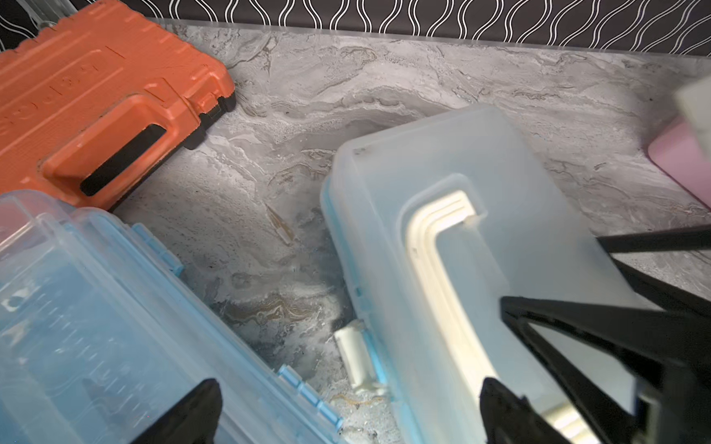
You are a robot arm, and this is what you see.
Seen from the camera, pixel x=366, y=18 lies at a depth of 0.425 m.
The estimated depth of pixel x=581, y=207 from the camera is 0.327 m.
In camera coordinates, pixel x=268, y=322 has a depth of 0.255 m.
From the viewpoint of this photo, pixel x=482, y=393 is 0.095 m away.
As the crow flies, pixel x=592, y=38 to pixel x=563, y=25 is 0.068 m.
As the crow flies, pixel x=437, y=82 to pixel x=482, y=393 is 0.386 m.
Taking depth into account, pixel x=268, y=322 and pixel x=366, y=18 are 0.437 m apart.
